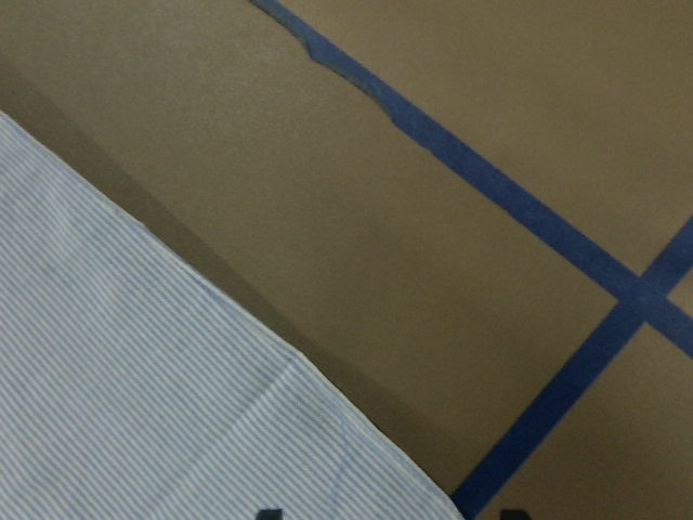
> Estimate the camera's range to pixel (256, 407). Answer in inches. No need to be exact.
It's 7 inches away.
> How much distance separates the camera from pixel (396, 291)? Answer in inches. No need to be exact.
7 inches.
> Pixel (115, 88) — depth? Answer in inches. No need to be exact.
Its depth is about 8 inches.
> Guess how far pixel (203, 106) is from the lens. Answer in inches. No need to be exact.
Its depth is about 8 inches.
> Camera-to-pixel (164, 93) range? Answer in inches. No need to be exact.
About 8 inches.
